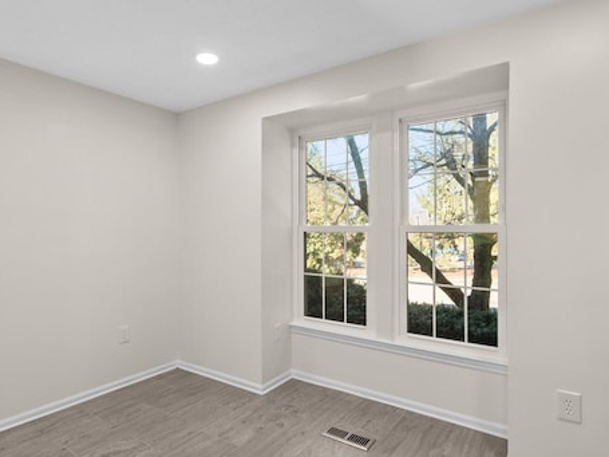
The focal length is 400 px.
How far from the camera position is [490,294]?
8.99 ft

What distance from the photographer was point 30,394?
8.28ft

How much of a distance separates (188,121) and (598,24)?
2.89 meters

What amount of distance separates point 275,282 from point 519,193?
1.84 meters

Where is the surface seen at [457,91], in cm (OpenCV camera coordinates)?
(95, -87, 266)

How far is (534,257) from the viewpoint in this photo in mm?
2156

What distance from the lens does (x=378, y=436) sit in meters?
2.53

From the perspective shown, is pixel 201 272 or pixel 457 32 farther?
pixel 201 272

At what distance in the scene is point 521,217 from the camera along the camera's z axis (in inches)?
85.9

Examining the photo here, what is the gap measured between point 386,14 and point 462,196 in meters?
1.30

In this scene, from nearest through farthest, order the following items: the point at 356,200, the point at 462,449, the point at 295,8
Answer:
the point at 295,8 < the point at 462,449 < the point at 356,200

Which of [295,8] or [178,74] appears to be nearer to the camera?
[295,8]

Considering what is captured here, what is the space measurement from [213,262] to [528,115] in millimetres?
2449

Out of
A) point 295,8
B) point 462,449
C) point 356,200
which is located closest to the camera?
point 295,8

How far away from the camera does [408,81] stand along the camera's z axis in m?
2.50

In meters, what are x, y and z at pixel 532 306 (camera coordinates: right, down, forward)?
(1.12, 0.39, 2.16)

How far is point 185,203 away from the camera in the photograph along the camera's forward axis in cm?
362

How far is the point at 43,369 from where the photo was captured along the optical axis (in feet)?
8.54

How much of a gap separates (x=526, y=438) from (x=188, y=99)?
319cm

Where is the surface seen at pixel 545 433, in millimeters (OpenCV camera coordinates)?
(1164, 1001, 2132)

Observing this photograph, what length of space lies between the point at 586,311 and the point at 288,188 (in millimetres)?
2135

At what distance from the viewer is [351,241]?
10.7 feet
